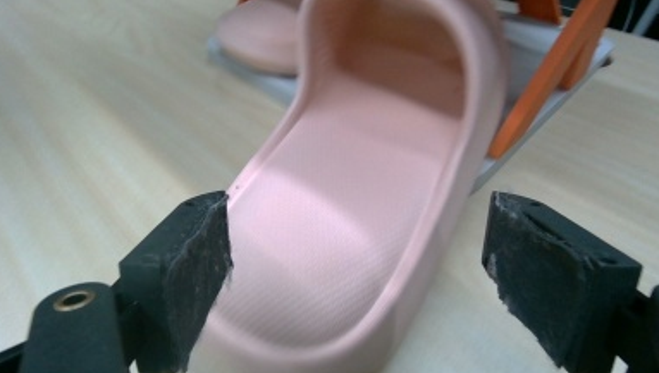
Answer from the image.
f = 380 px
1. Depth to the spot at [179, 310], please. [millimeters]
68
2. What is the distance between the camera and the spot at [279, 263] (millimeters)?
161
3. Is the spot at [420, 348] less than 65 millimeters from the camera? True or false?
False
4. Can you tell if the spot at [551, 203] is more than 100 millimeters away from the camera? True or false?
True
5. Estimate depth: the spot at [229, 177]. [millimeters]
202
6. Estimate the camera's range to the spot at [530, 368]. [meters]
0.135
